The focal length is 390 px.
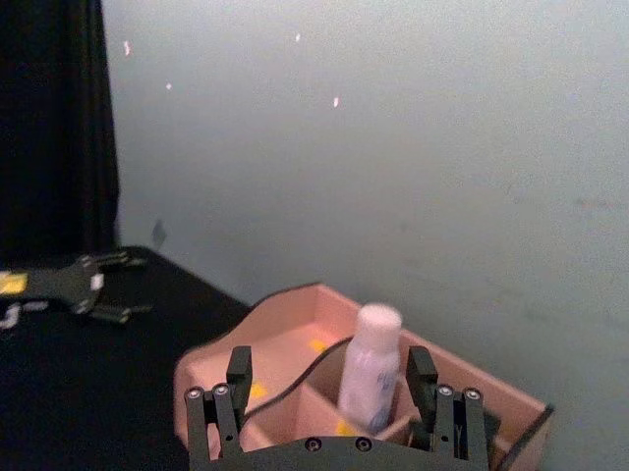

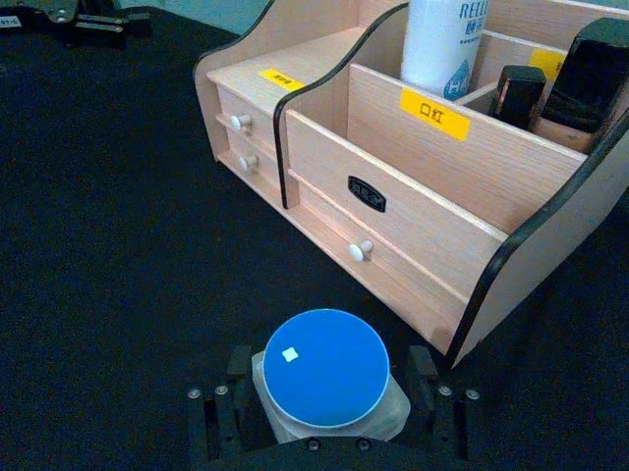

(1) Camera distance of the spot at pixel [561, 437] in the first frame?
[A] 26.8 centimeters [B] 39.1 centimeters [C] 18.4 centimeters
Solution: B
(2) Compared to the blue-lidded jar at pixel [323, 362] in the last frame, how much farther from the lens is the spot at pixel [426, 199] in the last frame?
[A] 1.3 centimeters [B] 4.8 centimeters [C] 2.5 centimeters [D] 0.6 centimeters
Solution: C
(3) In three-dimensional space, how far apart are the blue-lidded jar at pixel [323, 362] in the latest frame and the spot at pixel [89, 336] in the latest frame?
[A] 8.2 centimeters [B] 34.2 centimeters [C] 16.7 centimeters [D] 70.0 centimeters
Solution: C
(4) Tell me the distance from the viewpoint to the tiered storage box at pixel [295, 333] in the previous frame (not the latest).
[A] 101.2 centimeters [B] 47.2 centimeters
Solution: B
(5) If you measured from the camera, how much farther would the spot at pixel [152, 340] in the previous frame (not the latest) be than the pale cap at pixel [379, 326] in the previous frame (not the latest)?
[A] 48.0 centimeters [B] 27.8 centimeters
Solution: B
